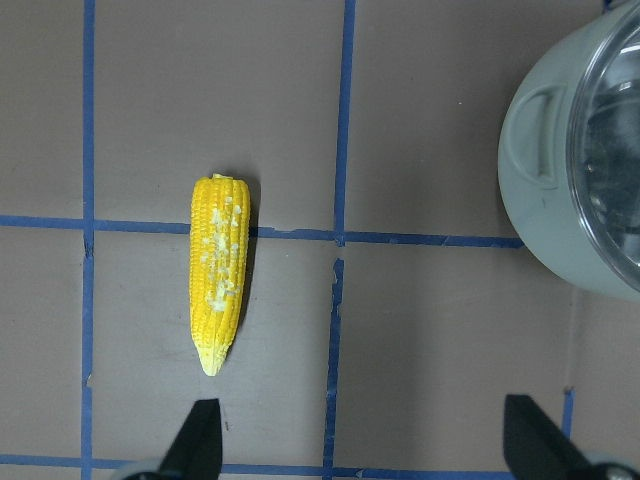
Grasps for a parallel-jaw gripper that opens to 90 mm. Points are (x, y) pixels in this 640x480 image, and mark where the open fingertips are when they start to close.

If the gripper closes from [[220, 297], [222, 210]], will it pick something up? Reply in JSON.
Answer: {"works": false, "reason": "too_narrow"}

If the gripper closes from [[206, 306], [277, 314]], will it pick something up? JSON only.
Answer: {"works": false, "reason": "finger_hits_object"}

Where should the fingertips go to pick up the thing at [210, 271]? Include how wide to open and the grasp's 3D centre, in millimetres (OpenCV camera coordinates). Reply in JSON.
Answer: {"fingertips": [[184, 273], [257, 277]], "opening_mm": 67, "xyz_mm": [-94, 31, 428]}

